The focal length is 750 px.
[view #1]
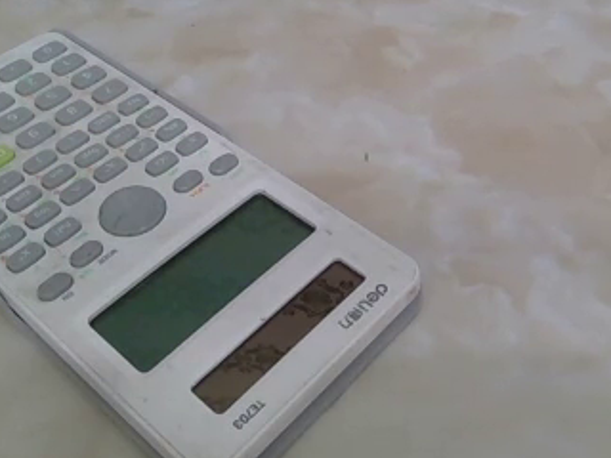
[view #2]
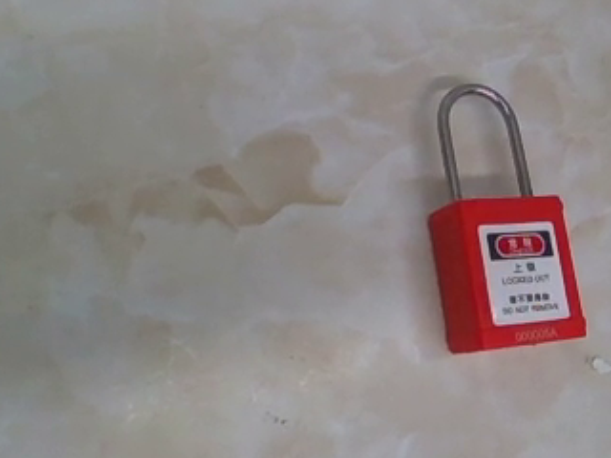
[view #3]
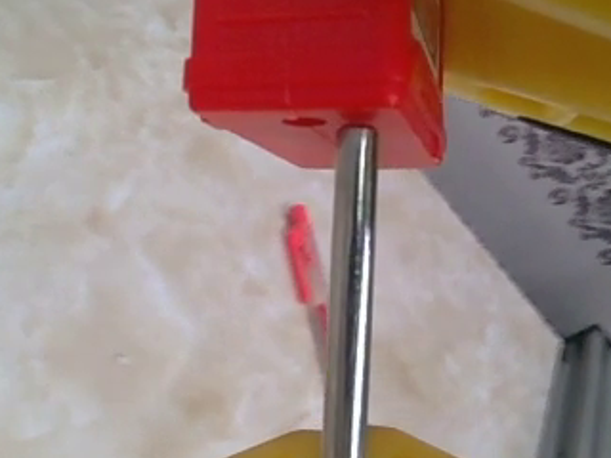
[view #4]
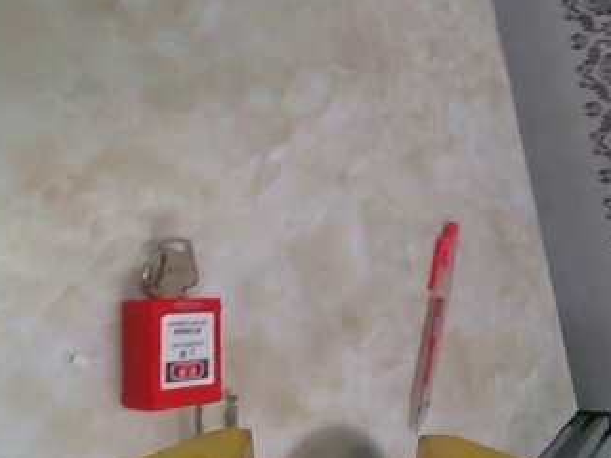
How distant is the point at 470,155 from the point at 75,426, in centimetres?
36.0 cm.
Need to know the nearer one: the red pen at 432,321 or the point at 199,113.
The point at 199,113.
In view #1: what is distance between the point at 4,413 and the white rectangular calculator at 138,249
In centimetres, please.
5.1 cm.
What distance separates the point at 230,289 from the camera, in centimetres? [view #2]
21.7 cm.
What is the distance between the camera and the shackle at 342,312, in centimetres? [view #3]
7.0 cm.
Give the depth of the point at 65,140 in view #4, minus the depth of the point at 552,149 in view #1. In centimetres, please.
6.8 cm.
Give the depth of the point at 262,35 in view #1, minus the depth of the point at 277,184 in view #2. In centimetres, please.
5.9 cm.
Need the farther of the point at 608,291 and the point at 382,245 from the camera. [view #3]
The point at 608,291.
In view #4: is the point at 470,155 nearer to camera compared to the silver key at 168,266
No.
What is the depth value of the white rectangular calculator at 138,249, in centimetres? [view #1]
20.0 cm.
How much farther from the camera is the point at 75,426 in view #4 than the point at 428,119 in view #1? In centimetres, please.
4.6 cm.
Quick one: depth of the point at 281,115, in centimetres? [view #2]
23.4 cm.
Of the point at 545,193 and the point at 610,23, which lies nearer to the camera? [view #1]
The point at 545,193.
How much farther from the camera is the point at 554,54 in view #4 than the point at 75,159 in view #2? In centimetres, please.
43.7 cm.
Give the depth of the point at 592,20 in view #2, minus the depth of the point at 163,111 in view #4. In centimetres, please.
-6.3 cm.
